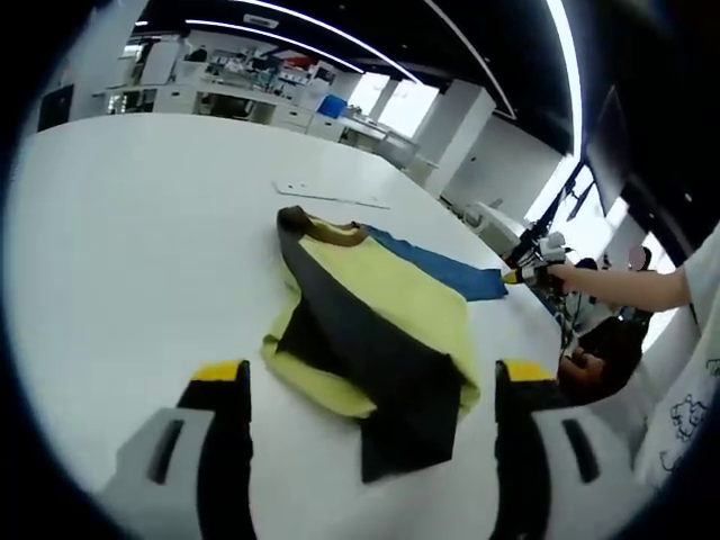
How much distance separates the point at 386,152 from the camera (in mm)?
2648

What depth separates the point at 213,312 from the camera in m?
0.175

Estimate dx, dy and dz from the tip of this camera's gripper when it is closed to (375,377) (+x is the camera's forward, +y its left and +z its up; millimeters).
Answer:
(39, -6, -34)

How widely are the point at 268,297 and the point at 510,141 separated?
18.875 feet

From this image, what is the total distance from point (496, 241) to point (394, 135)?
1773mm

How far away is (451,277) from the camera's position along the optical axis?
44.9 cm

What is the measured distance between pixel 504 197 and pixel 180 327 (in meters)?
5.413

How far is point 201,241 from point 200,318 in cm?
10.7

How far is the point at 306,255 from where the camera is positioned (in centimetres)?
25.5

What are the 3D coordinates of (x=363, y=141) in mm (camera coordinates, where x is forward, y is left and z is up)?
(2974, 92, 1697)

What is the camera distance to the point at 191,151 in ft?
1.184

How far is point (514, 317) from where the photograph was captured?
463 millimetres

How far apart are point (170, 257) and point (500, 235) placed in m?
2.887

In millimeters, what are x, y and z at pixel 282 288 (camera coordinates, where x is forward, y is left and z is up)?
(238, 92, -26)

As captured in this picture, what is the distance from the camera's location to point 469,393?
18.2 cm

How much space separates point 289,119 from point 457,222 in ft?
6.385

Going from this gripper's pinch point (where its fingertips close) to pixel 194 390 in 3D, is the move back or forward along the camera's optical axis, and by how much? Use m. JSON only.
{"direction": "back", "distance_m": 0.059}

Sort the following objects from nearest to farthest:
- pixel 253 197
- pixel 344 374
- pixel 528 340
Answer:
pixel 344 374
pixel 253 197
pixel 528 340

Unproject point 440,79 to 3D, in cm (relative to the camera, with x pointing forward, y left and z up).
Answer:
(417.7, -164.8, 436.4)

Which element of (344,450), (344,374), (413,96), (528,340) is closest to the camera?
(344,450)

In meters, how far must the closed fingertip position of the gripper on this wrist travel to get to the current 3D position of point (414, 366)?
0.066

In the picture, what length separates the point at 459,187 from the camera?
5.015 m

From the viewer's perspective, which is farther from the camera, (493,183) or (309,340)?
(493,183)

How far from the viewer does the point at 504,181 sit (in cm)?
433.6

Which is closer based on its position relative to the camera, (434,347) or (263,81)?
(434,347)

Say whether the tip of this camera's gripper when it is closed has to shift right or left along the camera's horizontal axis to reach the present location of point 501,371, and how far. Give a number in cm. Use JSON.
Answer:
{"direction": "right", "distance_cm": 6.4}

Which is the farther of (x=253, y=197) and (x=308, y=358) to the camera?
(x=253, y=197)
